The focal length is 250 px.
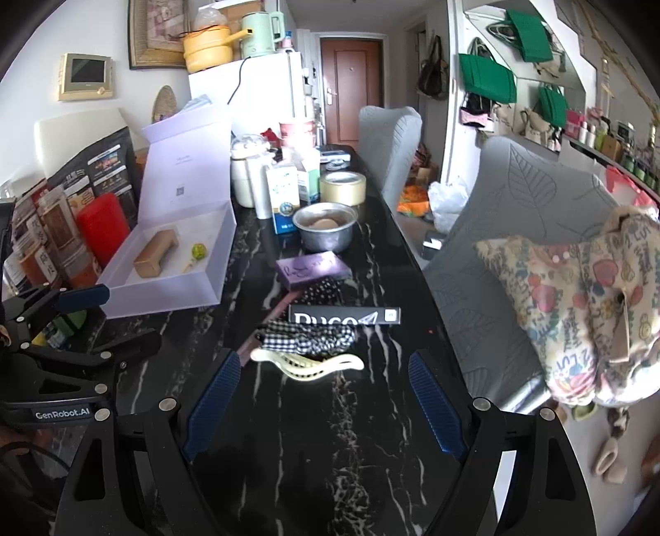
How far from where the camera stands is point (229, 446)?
0.188 m

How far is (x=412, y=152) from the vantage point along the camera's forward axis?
0.569 metres

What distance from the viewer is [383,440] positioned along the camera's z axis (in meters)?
0.190

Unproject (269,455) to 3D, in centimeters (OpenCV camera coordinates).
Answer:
(-4.9, 15.5, 18.4)

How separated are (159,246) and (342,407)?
0.391m

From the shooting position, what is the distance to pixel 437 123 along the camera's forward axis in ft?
5.707

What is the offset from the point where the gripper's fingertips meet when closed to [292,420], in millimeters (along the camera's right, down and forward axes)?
(-31, 93, 81)

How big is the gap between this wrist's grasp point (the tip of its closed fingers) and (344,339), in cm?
12.3

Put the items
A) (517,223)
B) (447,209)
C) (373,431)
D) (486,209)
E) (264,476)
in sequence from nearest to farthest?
(264,476), (373,431), (517,223), (486,209), (447,209)

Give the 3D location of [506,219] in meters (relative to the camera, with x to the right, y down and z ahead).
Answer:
(0.326, -0.110, 0.361)

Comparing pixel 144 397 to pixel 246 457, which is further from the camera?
pixel 144 397

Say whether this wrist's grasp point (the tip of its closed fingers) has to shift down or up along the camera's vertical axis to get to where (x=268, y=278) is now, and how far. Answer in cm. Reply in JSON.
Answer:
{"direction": "up", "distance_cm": 4.0}

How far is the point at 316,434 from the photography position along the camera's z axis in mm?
199

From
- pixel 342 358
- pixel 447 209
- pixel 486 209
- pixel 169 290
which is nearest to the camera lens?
pixel 342 358

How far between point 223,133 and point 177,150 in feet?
0.380

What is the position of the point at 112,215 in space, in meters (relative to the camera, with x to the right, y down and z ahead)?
(-0.401, -0.125, 0.344)

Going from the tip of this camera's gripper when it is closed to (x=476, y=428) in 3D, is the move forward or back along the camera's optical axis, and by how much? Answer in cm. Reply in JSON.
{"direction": "back", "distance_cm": 7.0}

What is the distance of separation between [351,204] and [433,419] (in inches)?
19.44

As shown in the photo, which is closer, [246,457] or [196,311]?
[246,457]

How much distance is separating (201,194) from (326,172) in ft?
1.314

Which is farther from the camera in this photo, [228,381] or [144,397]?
[144,397]

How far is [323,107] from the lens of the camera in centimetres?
305.3

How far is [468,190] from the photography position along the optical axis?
1791 millimetres

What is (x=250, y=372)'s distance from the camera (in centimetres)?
25.0

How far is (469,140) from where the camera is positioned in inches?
59.91

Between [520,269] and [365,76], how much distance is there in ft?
13.136

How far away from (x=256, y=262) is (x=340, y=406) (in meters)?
0.258
